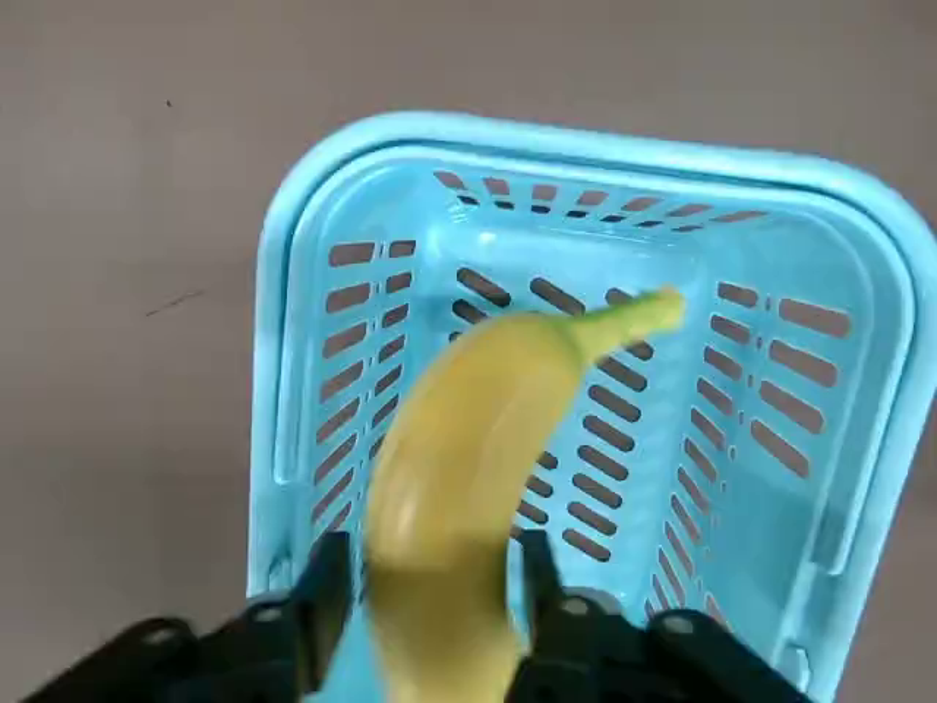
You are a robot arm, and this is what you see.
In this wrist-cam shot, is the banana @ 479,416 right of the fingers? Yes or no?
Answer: yes
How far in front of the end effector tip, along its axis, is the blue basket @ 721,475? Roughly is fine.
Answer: 10cm
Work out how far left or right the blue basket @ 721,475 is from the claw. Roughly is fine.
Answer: right: 12cm
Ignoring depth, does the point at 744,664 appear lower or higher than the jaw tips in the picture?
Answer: lower
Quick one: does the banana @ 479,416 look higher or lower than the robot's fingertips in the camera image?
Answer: higher
